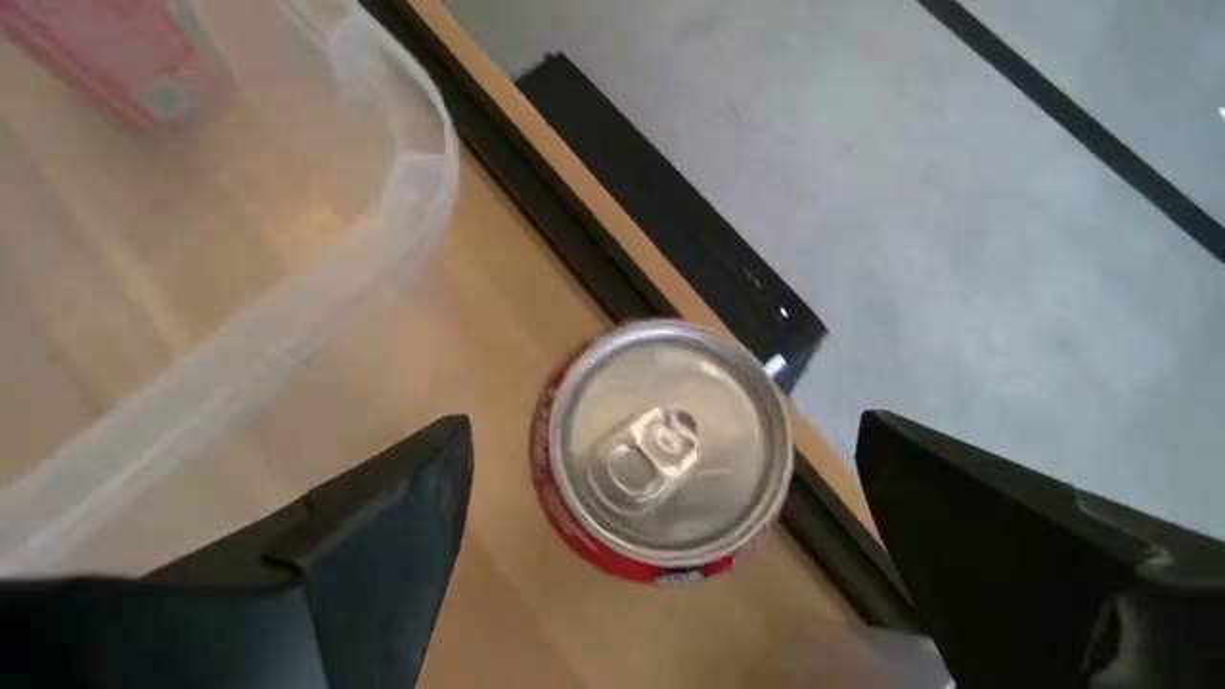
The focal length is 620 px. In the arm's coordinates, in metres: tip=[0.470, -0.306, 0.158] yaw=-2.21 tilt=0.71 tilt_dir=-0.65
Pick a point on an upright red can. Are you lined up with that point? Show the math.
Upright red can: pixel (663, 448)
Going straight down, the gripper lands at: (657, 480)
Offset right in the image: about 0.002 m
Offset up in the image: about 0.008 m
Image right, in the arm's axes = (cos(yaw), sin(yaw)) = (cos(-2.21), sin(-2.21)) = (-0.597, -0.803)
Image up, in the arm's axes = (-sin(yaw), cos(yaw)) = (0.803, -0.597)
Move = offset right * image right + offset up * image up = 0.002 * (-0.597, -0.803) + 0.008 * (0.803, -0.597) = (0.005, -0.006) m
Target = tip + move = (0.470, -0.306) + (0.005, -0.006) = (0.475, -0.312) m
Distance to move = sqrt(0.005^2 + (-0.006)^2) = 0.008 m
Lined up (within 0.02 m)? 0.008 < 0.02, so yes
